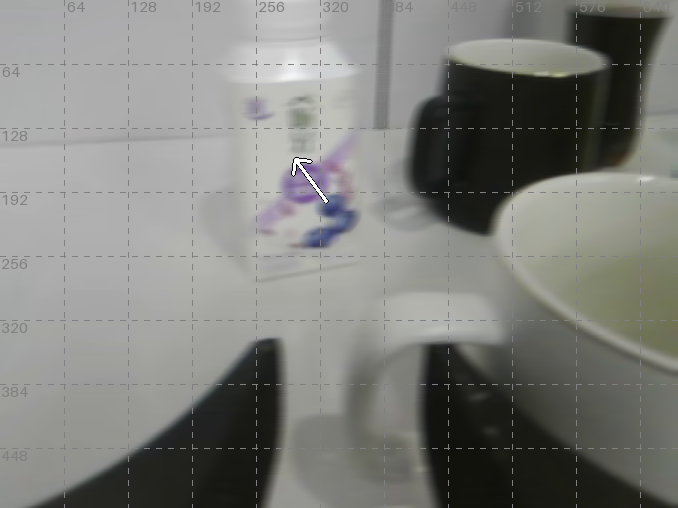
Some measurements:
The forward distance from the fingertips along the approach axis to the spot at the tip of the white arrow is 4.5 inches.
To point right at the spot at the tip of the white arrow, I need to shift 0.9 inches left and 1.1 inches up.
